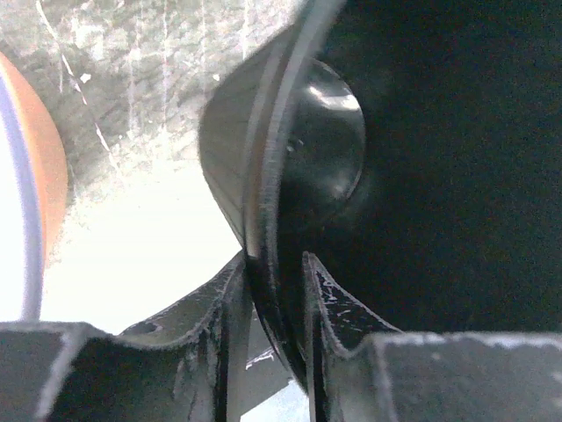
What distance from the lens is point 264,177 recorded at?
0.110 m

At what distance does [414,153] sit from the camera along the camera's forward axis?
0.887ft

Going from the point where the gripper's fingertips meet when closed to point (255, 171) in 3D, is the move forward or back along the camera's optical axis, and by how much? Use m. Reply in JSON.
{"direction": "back", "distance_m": 0.039}

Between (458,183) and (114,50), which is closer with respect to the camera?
(458,183)

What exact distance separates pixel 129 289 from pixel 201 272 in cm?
6.9

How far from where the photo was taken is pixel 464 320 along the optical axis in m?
0.221

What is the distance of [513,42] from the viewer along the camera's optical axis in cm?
20.7

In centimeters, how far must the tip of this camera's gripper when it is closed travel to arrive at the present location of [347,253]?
12.8

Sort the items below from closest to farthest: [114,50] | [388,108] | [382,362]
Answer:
[382,362], [388,108], [114,50]

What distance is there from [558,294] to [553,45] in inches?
5.42

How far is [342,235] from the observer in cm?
27.9

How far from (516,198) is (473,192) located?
26 millimetres

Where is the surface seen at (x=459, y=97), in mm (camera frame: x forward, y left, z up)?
(240, -116, 74)

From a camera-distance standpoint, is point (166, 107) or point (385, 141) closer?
point (385, 141)

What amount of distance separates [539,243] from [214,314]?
0.222 meters

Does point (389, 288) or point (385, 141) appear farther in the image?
point (385, 141)

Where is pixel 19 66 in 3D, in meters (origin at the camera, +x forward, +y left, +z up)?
(0.305, 0.207, 0.114)

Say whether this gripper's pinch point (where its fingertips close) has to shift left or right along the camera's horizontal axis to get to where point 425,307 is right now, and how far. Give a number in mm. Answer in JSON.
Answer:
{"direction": "right", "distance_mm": 91}

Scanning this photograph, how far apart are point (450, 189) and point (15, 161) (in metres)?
0.248

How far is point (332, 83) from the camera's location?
0.873 ft

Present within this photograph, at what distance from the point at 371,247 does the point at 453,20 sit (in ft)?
0.491

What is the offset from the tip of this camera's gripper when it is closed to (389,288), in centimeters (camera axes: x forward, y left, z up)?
(9.4, -7.1, -3.2)

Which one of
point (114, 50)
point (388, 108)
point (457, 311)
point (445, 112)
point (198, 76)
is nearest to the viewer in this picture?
point (457, 311)

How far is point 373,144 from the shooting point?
287mm

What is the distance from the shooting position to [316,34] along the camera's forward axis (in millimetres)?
101

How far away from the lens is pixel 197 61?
356 millimetres

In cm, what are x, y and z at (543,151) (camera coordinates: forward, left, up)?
(22.2, -15.9, 3.6)
